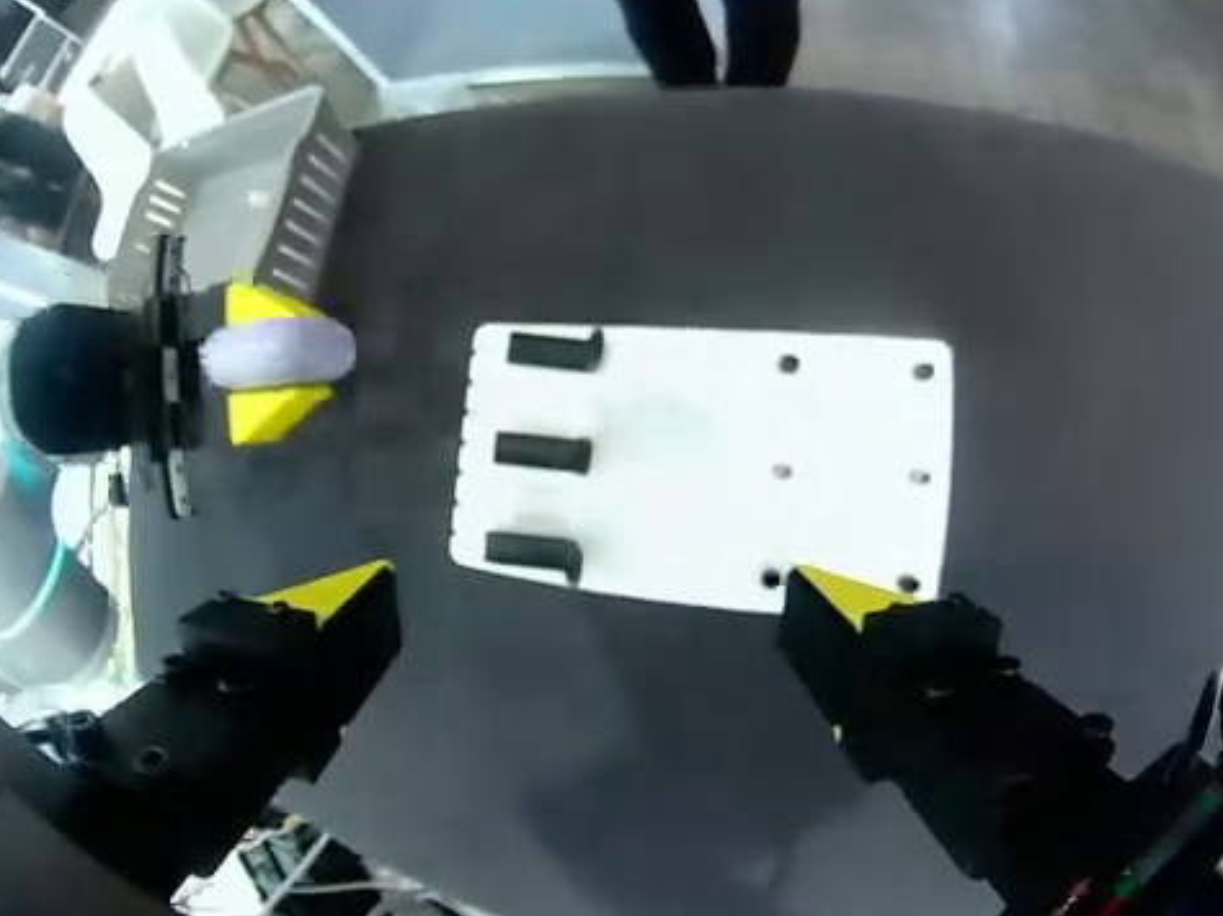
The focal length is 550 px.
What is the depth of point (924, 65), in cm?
99.3
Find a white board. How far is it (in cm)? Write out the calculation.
Pixel: (739, 470)
Edge pixels: (697, 604), (708, 331)
Size in the image = √((708 − 697)² + (604 − 331)²) = 273 px
Real size ≈ 15.7 cm
Distance from the camera = focal length × real size / size in the image = 550 × 15.7 / 273 = 31.6 cm
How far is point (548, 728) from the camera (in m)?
0.301
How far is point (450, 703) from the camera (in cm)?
32.1
